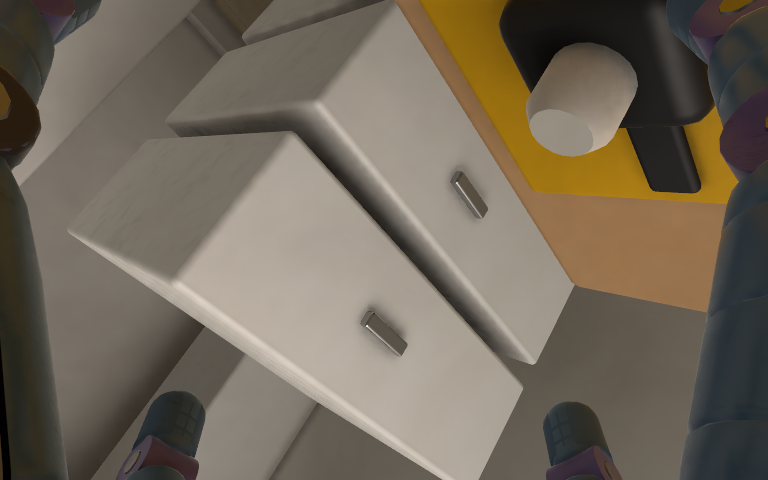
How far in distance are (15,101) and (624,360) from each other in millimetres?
1494

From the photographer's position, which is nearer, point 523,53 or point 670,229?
point 523,53

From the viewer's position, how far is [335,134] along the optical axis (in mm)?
663

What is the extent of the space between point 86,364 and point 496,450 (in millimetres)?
1484

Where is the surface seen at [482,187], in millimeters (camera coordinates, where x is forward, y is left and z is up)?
(845, -155, 83)

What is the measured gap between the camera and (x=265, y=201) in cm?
60.0

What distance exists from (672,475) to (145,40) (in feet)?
4.690

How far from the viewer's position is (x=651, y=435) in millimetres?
1229

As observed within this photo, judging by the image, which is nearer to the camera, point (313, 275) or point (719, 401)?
point (719, 401)

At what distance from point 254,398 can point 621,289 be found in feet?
5.126

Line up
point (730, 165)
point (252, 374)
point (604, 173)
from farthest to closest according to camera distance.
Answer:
point (252, 374)
point (604, 173)
point (730, 165)

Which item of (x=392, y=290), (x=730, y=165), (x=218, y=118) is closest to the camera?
(x=730, y=165)

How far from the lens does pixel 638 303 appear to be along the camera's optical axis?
4.747 feet

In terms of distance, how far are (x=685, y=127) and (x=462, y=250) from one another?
63.5cm

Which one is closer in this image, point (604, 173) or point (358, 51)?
point (604, 173)

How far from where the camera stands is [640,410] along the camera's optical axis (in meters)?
1.276

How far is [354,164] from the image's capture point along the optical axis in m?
0.705

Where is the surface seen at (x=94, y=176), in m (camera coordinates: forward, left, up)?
(1.892, 1.023, 0.224)

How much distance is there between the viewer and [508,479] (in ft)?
4.437

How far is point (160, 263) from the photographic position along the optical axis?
1.922ft

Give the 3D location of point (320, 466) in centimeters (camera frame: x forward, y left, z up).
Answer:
(171.9, 20.4, -72.7)

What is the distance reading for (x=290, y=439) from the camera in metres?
1.849

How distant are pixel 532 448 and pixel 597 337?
0.345 meters
